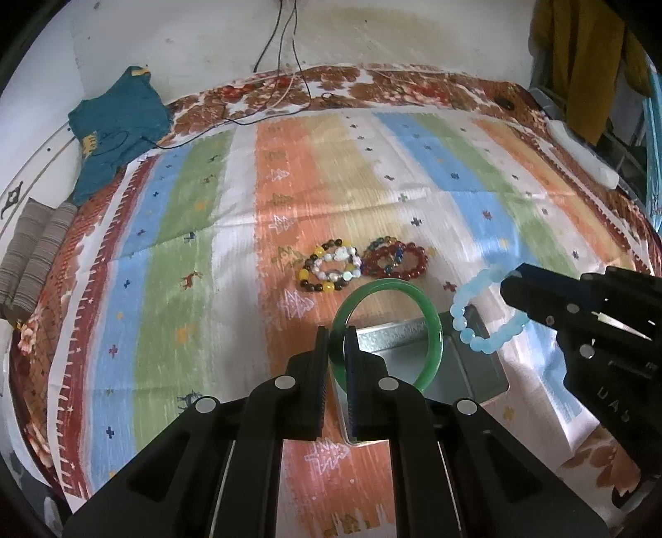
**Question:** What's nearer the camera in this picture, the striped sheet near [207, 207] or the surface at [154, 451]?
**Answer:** surface at [154, 451]

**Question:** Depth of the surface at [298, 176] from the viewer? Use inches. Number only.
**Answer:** 17

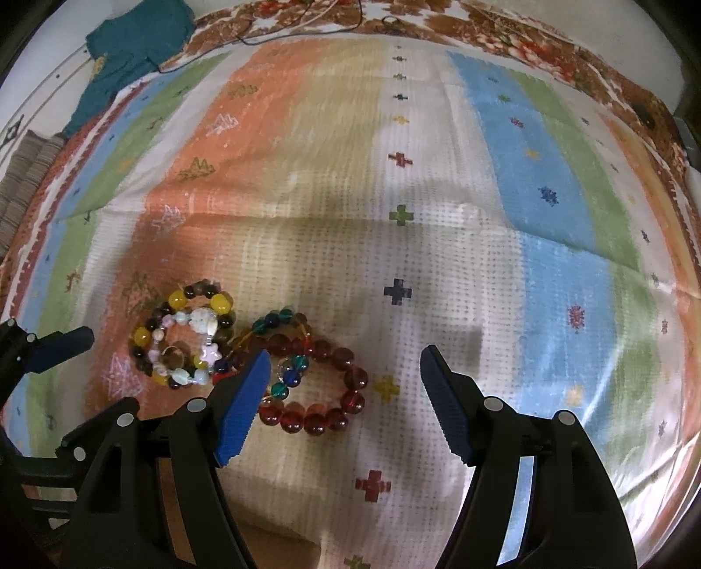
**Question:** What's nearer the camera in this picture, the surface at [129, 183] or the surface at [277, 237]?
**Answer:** surface at [277, 237]

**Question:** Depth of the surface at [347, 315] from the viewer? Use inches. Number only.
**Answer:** 6

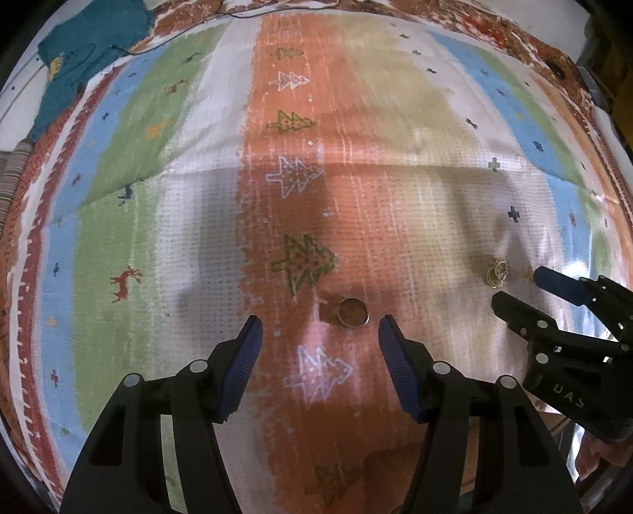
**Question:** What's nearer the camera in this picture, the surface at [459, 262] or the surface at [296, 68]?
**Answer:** surface at [459, 262]

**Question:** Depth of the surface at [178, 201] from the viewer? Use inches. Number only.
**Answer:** 6

